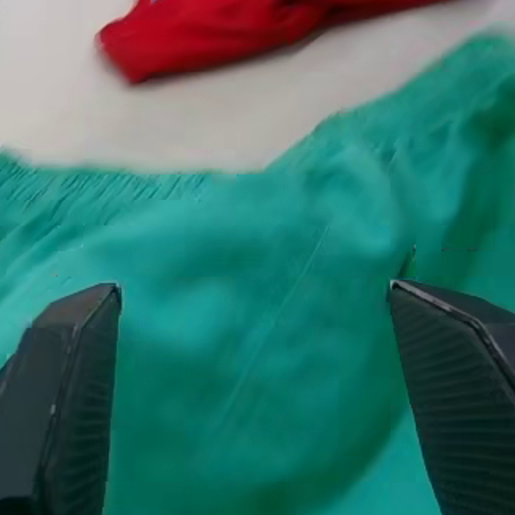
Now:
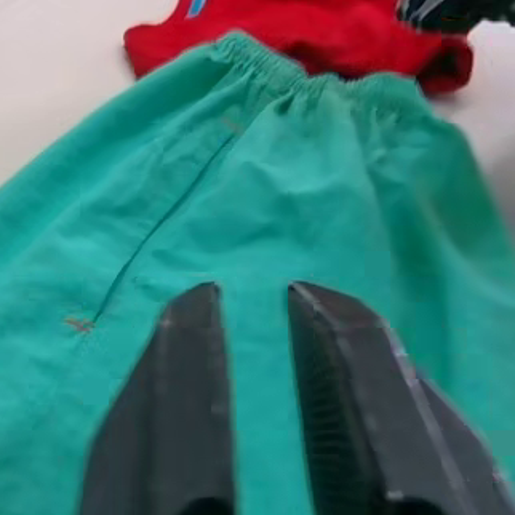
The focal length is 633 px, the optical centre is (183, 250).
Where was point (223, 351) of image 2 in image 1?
on the gripper
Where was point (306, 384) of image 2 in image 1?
on the gripper
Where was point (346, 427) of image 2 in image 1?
on the gripper
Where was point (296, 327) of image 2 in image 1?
on the gripper
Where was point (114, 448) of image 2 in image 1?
on the gripper
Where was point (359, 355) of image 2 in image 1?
on the gripper
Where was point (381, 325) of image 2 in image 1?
on the gripper
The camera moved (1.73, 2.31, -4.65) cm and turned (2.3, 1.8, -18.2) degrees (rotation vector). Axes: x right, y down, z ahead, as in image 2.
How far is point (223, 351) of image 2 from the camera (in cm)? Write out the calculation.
In image 1: it moves with the camera, so can't triangulate
Depth by eye ≈ 7.4 cm
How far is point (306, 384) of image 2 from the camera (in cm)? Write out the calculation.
In image 1: it moves with the camera, so can't triangulate
Depth by eye ≈ 8.1 cm
